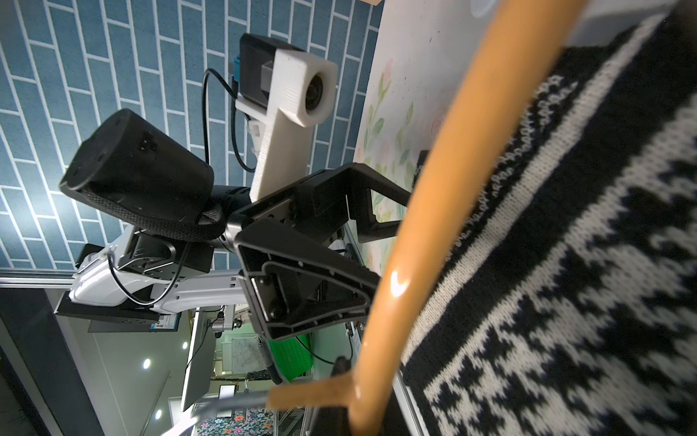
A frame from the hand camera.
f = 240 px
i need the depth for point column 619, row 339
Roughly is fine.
Maybe 10cm.

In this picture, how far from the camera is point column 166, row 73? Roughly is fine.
I'd say 50cm.

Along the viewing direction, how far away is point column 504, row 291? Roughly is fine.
About 15cm from the camera.

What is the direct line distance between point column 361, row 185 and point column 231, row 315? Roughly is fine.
My estimate is 86cm.

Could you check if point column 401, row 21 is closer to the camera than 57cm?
yes

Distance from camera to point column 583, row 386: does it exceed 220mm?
no

